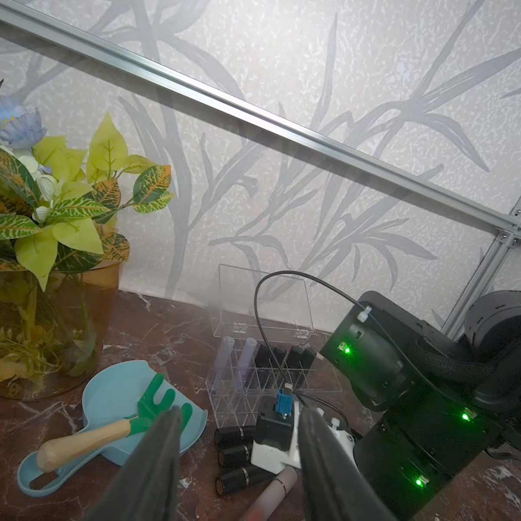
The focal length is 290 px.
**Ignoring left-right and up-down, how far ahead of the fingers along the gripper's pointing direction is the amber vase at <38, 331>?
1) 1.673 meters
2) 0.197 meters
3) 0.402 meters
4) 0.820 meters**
2)

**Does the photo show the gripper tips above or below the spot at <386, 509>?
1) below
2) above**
2)

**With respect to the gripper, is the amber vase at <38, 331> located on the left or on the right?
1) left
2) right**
1)

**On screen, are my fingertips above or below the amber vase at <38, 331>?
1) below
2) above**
1)

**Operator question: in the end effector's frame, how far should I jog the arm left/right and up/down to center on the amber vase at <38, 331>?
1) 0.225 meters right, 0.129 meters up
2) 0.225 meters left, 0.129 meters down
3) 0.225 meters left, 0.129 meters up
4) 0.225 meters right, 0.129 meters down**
2)

